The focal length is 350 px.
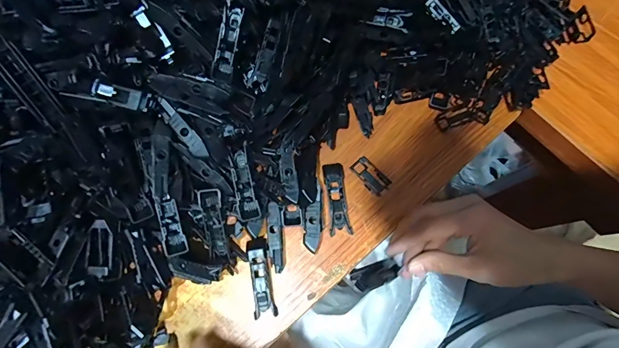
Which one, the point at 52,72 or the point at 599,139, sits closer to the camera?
the point at 52,72

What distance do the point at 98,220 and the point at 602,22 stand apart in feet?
1.79

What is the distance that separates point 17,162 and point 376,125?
0.968 ft

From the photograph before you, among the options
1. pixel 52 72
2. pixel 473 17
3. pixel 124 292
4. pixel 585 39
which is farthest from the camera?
pixel 585 39

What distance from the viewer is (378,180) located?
0.34 m

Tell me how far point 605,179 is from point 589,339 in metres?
0.16

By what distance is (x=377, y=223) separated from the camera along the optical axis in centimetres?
33.0

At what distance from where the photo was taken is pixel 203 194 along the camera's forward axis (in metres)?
0.29

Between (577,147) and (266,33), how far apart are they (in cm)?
32.3

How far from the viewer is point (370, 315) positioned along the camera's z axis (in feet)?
1.44

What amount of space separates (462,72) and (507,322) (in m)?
0.25

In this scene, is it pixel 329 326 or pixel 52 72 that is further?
pixel 329 326

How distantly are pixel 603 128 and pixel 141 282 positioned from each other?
464 millimetres

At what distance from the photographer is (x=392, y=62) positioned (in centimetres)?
35.0

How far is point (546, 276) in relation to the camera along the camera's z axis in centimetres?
26.3

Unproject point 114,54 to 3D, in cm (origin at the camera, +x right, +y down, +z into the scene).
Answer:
(-15.0, -9.2, 26.6)

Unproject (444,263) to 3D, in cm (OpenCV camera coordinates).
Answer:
(10.8, 7.2, 27.8)

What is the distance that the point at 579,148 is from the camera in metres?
0.34

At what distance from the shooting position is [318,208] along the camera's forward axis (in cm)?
31.8

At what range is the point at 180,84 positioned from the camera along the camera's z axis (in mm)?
289

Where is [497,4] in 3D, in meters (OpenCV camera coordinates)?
(0.185, -0.167, 0.340)

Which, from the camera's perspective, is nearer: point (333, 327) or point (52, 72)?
point (52, 72)

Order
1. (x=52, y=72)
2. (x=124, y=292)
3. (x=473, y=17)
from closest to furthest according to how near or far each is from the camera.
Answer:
(x=52, y=72) < (x=124, y=292) < (x=473, y=17)
